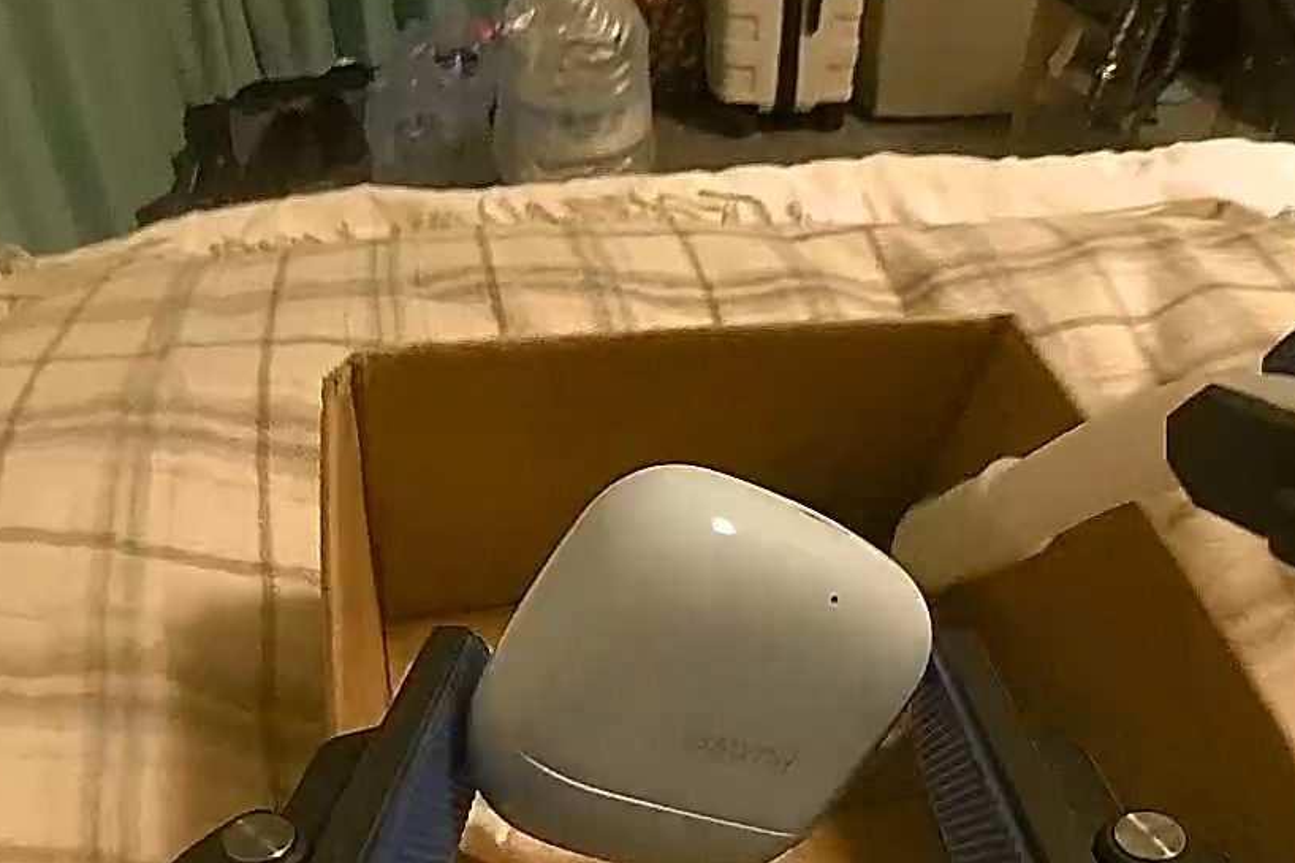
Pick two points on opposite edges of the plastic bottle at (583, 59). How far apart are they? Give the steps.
Actual size ≈ 24.2 cm
Edge pixels: (501, 65), (647, 56)
Size in the image = sqrt((647 - 501)^2 + (65 - 56)^2) = 146 px
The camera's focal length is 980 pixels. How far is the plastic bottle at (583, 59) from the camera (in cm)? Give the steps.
Depth = focal length * actual size / size in the image = 980 * 24.2 / 146 = 162.4 cm
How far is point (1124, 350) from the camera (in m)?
0.38
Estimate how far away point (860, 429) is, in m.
0.28
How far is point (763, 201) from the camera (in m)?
0.60
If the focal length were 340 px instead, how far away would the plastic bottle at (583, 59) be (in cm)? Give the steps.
Depth = focal length * actual size / size in the image = 340 * 24.2 / 146 = 56.4 cm
